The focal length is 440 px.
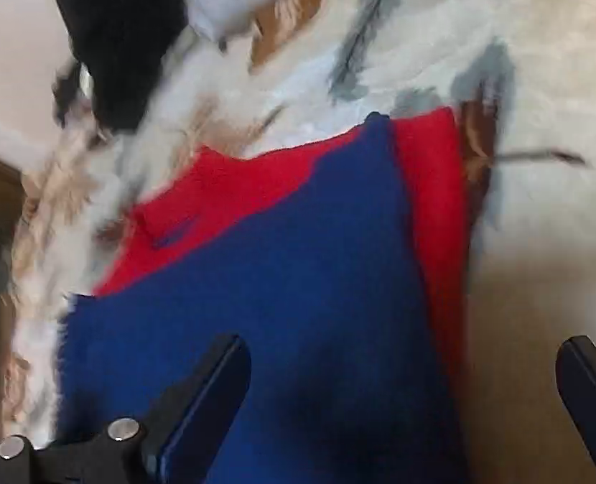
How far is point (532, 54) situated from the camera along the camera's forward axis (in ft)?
0.560

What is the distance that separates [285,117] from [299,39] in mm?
88

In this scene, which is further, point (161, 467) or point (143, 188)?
point (143, 188)

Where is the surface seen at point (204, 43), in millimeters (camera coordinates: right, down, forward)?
(-128, -244, 511)

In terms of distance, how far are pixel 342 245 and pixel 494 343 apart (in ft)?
0.241

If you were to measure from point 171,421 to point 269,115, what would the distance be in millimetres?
274

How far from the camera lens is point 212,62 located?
45.9 centimetres

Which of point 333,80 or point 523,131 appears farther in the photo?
point 333,80

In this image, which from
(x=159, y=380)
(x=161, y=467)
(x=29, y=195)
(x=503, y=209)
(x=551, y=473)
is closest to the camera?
(x=161, y=467)

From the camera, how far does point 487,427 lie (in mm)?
136

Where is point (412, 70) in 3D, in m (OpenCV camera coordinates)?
(0.063, -0.098, 0.232)

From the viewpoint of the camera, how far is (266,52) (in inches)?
14.66

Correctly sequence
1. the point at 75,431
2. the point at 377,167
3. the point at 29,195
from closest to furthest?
1. the point at 377,167
2. the point at 75,431
3. the point at 29,195

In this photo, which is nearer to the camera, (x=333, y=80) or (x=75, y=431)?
(x=333, y=80)

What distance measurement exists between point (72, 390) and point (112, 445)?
0.348 meters

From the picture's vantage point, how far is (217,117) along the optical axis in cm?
39.0

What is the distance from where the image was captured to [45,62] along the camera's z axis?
3.336ft

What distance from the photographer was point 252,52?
389mm

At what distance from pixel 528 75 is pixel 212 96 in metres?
0.321

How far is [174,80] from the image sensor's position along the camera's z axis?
1.742 ft

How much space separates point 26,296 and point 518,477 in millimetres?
880

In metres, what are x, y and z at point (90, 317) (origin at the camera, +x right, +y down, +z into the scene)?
(-0.201, 0.072, 0.384)

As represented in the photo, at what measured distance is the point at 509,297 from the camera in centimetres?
14.9
